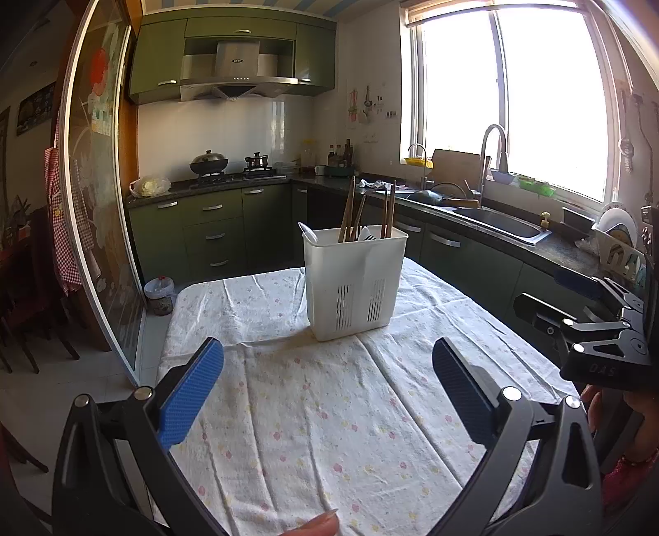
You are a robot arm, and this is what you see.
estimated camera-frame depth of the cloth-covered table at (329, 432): 9.3 inches.
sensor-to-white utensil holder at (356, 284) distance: 13.7 inches.
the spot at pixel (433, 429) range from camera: 9.1 inches.
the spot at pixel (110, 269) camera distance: 38.4 inches.
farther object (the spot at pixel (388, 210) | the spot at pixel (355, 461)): The spot at pixel (388, 210).
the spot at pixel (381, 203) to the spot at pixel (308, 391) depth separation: 30.8 inches.
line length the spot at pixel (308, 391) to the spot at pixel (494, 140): 58.5 inches.
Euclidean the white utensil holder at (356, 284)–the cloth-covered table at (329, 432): 7.7 inches.
